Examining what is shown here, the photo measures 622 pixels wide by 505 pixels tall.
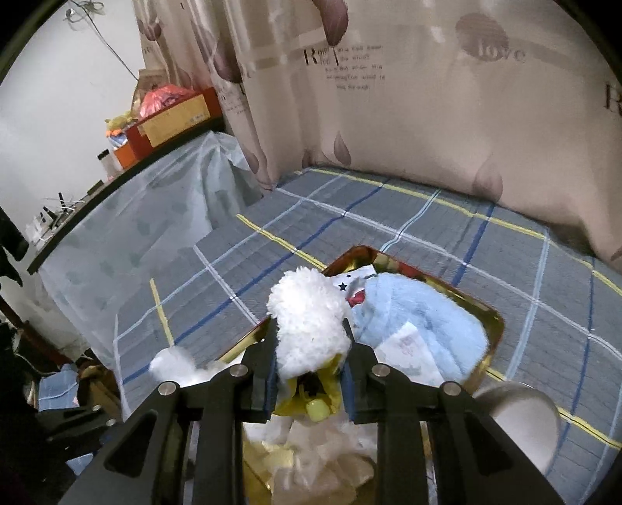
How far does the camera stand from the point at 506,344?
16.8 cm

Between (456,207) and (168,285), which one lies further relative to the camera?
(168,285)

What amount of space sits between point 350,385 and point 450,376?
12.6 centimetres

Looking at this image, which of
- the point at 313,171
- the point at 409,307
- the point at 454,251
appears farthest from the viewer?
the point at 313,171

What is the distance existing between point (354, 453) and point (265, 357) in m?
0.115

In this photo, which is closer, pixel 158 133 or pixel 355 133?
pixel 355 133

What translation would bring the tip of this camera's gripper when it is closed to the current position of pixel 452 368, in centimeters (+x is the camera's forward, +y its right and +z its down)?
(1.7, 10.7, 4.3)

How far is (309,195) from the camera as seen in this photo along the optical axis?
457 mm

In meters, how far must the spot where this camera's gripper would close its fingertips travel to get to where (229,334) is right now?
0.173

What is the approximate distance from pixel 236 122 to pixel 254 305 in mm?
473

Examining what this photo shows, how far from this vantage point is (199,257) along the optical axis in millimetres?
400

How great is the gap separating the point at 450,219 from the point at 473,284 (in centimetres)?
12.3

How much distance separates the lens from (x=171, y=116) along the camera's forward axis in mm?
590

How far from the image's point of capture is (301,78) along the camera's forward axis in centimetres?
40.5

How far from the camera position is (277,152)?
53.9 centimetres

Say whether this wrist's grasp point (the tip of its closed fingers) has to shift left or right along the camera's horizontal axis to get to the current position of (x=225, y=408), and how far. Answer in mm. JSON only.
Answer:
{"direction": "left", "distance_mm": 26}

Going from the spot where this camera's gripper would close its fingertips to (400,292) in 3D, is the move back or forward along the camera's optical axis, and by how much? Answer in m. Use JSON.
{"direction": "forward", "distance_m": 0.024}

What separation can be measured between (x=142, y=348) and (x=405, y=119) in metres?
0.538

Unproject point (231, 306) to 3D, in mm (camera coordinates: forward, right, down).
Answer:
(297, -101, 55)

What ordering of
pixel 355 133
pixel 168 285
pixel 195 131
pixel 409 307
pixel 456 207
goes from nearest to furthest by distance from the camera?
1. pixel 409 307
2. pixel 456 207
3. pixel 168 285
4. pixel 355 133
5. pixel 195 131

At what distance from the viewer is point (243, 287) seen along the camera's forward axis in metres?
0.318

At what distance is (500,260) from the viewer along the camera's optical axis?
0.766 feet

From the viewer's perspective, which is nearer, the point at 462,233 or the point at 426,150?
the point at 462,233

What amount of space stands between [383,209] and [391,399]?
34.1 centimetres

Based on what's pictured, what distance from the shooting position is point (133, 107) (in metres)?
0.673

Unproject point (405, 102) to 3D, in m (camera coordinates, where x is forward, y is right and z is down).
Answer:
(0.292, 0.150, -0.254)

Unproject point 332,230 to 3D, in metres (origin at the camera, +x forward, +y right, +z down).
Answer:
(0.357, 0.035, -0.049)
